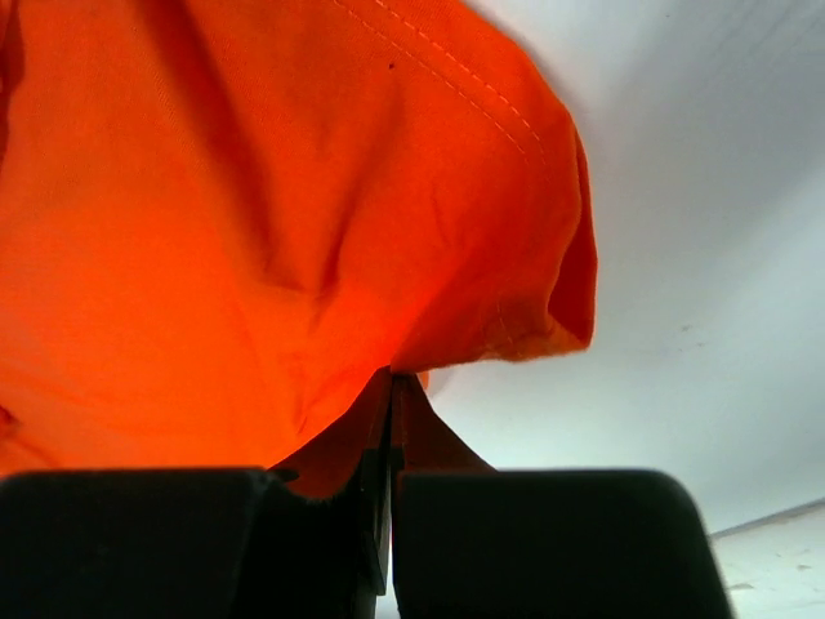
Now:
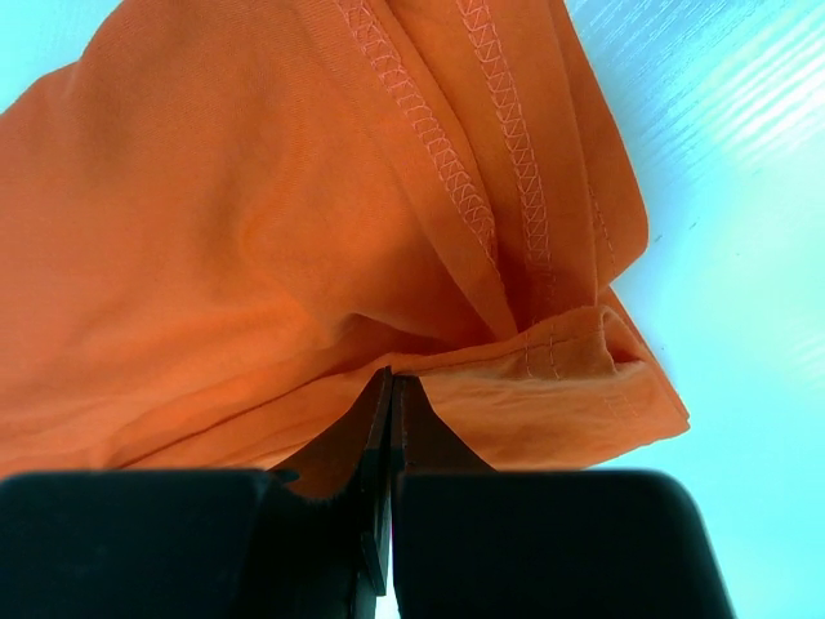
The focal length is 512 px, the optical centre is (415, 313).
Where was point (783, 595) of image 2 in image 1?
[766, 353]
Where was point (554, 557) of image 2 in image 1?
on the gripper
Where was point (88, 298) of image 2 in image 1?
out of view
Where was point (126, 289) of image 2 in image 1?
out of view
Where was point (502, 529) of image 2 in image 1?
on the gripper
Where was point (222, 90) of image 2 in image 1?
out of view
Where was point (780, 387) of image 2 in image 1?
out of view
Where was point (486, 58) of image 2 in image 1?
out of view
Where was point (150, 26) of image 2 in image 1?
out of view
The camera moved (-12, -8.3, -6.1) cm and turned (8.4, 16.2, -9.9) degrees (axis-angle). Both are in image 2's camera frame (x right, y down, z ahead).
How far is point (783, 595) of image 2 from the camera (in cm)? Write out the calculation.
In image 1: (766, 353)
Lens distortion: small
With the camera's turn undone = (766, 353) rotated by (-8.4, -16.2, 9.9) degrees = (574, 462)
Disparity in x = 574 - 783 = -209 px
Pixels from centre = 574 - 415 = 159 px
Depth = (focal length × move right - pixels from centre × move ahead) / disparity = (512 × (-12) - 159 × (-6.1)) / (-209) = (-6144 - (-969.9)) / (-209) = -5174.1 / (-209) = 24.8 cm
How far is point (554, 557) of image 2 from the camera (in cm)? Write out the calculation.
In image 1: it moves with the camera, so can't triangulate
Depth by eye ≈ 3.0 cm
